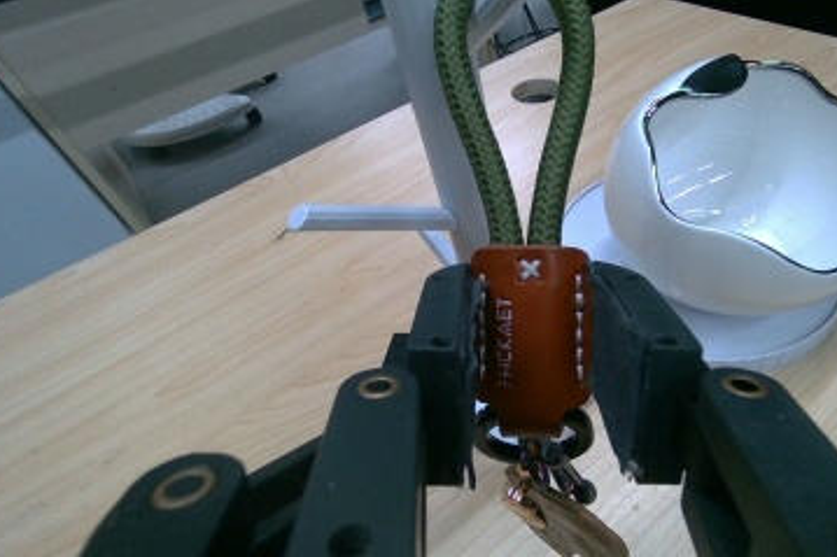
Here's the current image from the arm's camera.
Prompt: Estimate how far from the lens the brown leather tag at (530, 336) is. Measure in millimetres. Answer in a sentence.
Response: The distance from the camera to the brown leather tag at (530, 336) is 95 millimetres.

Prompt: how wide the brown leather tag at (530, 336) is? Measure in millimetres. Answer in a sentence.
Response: The real-world width of the brown leather tag at (530, 336) is close to 20 millimetres.

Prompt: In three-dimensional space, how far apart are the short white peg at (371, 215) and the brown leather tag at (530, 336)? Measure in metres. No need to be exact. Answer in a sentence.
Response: Measured in 3D, the distance from the short white peg at (371, 215) to the brown leather tag at (530, 336) is 0.06 metres.

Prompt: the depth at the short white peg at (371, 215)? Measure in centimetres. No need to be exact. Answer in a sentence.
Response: Along the camera's viewing axis, the short white peg at (371, 215) is 14 centimetres out.

